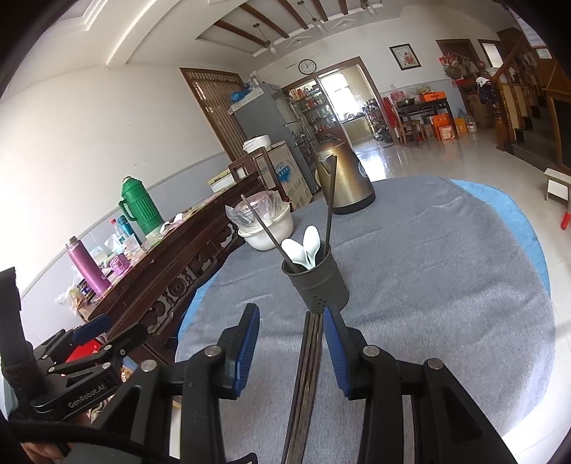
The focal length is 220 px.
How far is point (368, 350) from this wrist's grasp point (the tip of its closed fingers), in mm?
59

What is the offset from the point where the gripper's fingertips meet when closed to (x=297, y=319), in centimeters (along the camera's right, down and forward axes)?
(1.2, 8.1, 23.5)

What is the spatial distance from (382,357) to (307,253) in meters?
0.27

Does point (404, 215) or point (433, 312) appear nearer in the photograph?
point (433, 312)

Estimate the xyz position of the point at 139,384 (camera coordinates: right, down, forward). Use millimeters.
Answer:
(-55, 49, 55)

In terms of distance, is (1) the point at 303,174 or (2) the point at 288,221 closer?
(2) the point at 288,221

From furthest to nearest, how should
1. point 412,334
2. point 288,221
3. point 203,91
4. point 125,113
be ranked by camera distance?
point 203,91
point 125,113
point 288,221
point 412,334

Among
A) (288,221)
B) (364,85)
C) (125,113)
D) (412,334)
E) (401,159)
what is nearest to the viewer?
(412,334)

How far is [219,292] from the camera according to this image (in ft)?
1.88

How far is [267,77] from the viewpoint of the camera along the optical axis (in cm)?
346.0

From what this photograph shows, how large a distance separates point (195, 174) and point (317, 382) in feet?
7.23

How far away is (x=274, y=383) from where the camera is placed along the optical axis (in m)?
0.27

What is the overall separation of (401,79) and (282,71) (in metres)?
2.35

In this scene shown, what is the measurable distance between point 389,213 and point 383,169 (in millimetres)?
2533

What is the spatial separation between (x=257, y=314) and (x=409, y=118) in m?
4.17

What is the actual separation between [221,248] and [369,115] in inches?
172.52

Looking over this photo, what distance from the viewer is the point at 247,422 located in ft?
0.74

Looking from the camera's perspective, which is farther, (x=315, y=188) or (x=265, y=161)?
(x=315, y=188)

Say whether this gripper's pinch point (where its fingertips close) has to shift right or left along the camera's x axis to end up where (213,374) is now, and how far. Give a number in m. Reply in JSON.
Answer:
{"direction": "left", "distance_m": 0.029}

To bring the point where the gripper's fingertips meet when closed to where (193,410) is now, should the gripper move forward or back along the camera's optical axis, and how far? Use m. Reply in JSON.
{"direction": "back", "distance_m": 0.080}

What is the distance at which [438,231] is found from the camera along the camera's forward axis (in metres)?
0.36

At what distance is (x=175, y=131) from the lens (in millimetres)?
1778

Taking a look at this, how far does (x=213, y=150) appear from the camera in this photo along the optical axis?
7.404 feet

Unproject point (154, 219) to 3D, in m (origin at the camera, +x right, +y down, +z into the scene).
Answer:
(-0.635, -0.147, 0.883)

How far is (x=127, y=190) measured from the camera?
2.539 feet

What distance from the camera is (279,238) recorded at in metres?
0.64

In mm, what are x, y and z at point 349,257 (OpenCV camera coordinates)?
(123, 13, 438)
